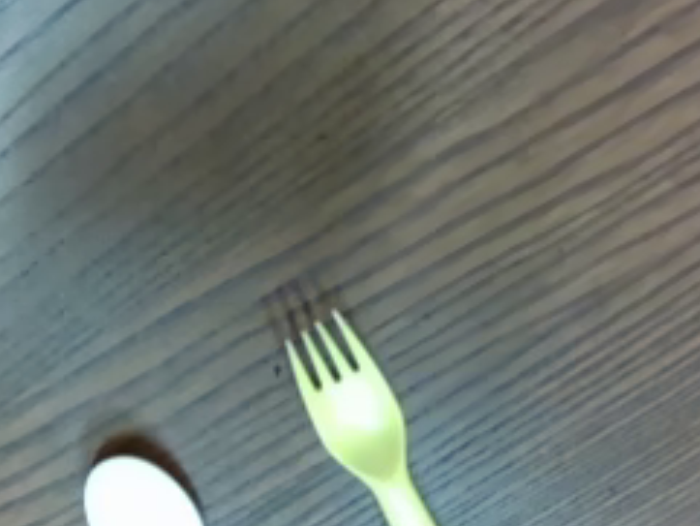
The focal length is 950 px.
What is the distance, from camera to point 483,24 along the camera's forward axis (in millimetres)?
271

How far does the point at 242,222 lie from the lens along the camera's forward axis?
27.1 centimetres

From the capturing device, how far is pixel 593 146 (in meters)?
0.287

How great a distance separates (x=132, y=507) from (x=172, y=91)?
126 mm

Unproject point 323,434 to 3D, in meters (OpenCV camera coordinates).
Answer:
(-0.009, 0.052, 0.288)

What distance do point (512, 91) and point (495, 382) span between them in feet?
0.284

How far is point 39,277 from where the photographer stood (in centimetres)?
26.3

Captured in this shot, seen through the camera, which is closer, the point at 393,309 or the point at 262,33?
the point at 262,33

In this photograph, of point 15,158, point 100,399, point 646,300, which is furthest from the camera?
point 646,300

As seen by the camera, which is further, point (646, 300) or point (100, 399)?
point (646, 300)

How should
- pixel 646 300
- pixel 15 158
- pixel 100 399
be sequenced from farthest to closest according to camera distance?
pixel 646 300, pixel 100 399, pixel 15 158

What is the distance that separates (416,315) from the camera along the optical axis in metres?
0.289

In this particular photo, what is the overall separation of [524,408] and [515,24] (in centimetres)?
11.4

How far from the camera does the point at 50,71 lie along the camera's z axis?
9.83 inches

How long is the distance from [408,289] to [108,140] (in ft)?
0.320

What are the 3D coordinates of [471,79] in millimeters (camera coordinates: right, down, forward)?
(32, -50, 275)

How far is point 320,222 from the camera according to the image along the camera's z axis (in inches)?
10.87

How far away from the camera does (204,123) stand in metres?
0.262

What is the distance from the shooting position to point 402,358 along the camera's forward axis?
0.292m

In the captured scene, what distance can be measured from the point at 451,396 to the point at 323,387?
40 mm

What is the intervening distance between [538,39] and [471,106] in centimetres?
2.5

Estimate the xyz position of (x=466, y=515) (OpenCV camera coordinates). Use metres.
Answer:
(0.035, 0.080, 0.310)

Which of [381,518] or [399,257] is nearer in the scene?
[399,257]
